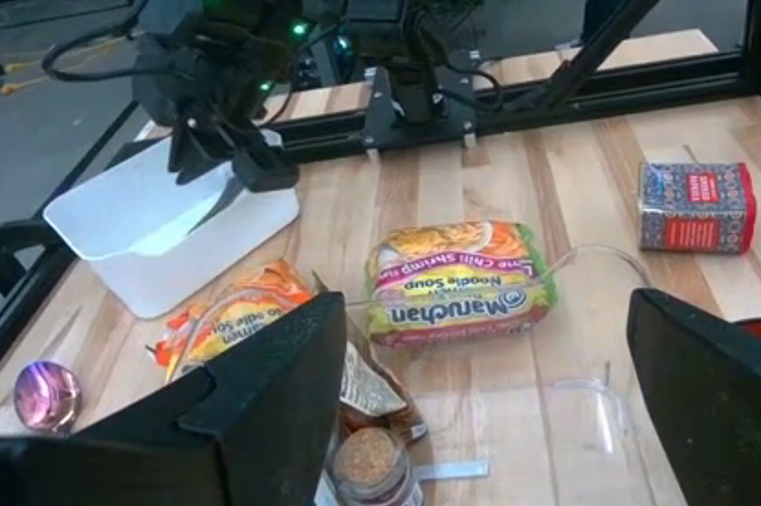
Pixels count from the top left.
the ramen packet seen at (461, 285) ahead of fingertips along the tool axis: 11.2 inches.
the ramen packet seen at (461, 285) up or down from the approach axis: Down.
